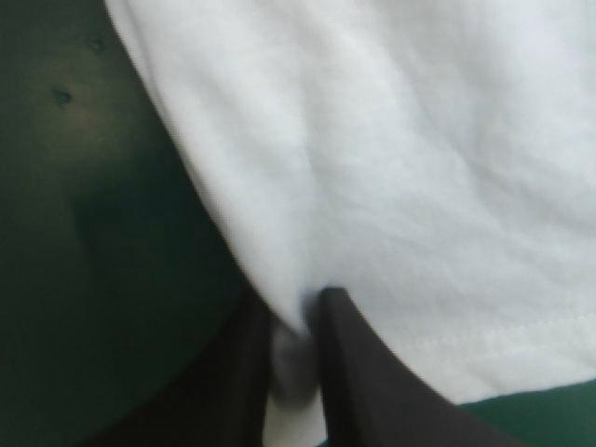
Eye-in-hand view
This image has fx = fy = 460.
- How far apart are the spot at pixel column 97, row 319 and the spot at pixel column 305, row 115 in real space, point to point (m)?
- about 0.070 m
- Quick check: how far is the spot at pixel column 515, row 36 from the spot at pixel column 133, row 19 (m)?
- about 0.079 m
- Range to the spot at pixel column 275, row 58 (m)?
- about 0.099 m
